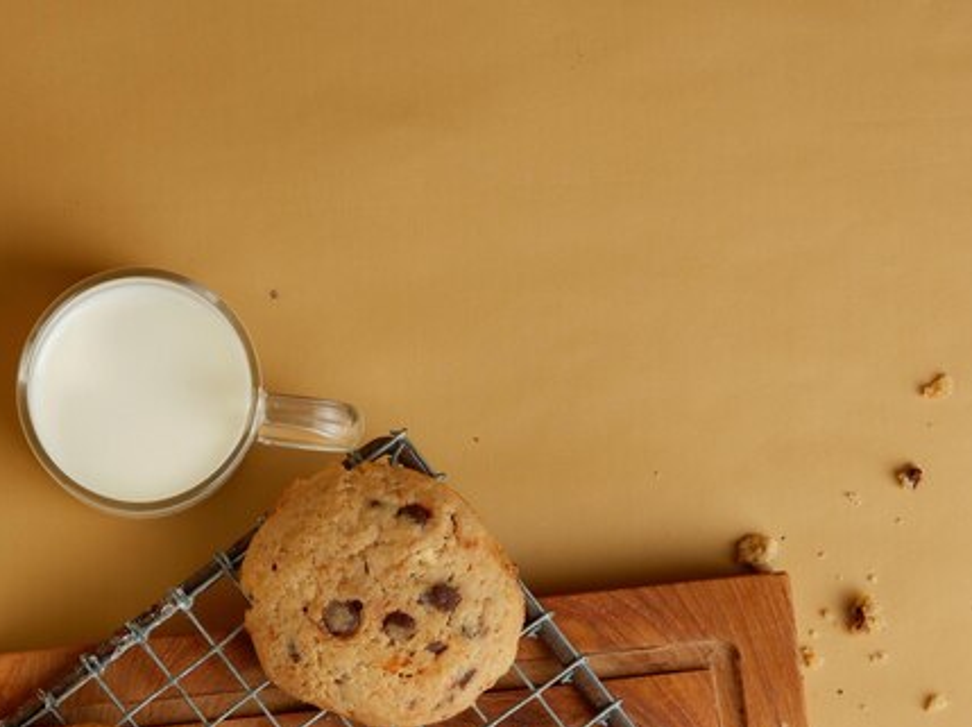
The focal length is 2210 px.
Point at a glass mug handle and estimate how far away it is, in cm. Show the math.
Location: (309, 422)
Edge pixels: (259, 413), (363, 431)
Span in the image = √((363 − 259)² + (431 − 413)²) = 106 px
True span ≈ 3.4 cm
Depth = focal length × true span / span in the image = 2210 × 3.4 / 106 = 70.9 cm
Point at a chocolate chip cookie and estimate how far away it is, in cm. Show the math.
Location: (381, 596)
Edge pixels: (259, 531), (508, 666)
Span in the image = √((508 − 259)² + (666 − 531)²) = 283 px
True span ≈ 8.7 cm
Depth = focal length × true span / span in the image = 2210 × 8.7 / 283 = 67.9 cm
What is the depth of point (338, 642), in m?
0.679
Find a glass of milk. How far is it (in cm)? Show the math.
Location: (157, 392)
Edge pixels: (21, 365), (361, 433)
Span in the image = √((361 − 21)² + (433 − 365)²) = 347 px
True span ≈ 11.3 cm
Depth = focal length × true span / span in the image = 2210 × 11.3 / 347 = 72.0 cm
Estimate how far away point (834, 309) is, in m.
0.759
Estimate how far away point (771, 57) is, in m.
0.761
